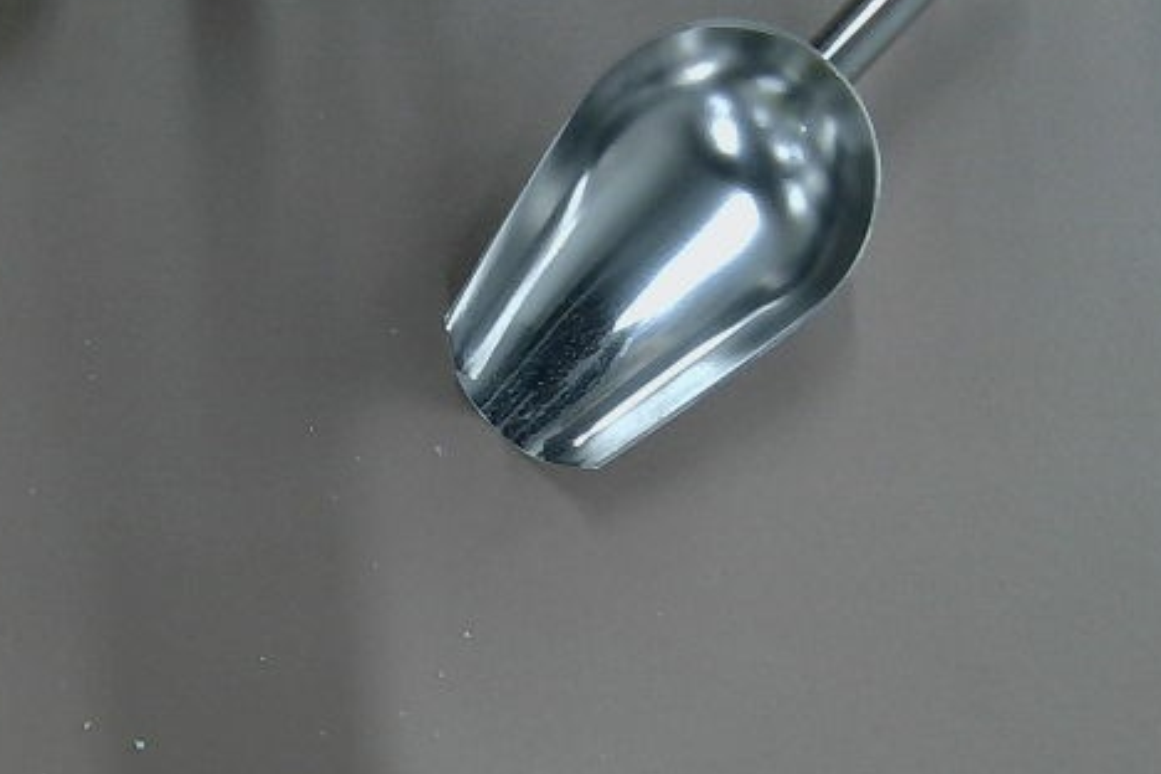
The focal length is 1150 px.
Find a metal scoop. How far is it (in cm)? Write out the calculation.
Position in the image: (695, 207)
Edge pixels: (608, 71), (856, 258)
Apparent size = √((856 − 608)² + (258 − 71)²) = 311 px
Actual size ≈ 9.5 cm
Distance from the camera = focal length × actual size / apparent size = 1150 × 9.5 / 311 = 35.1 cm
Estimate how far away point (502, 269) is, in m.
0.367
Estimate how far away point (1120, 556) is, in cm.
37.9
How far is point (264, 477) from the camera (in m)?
0.392
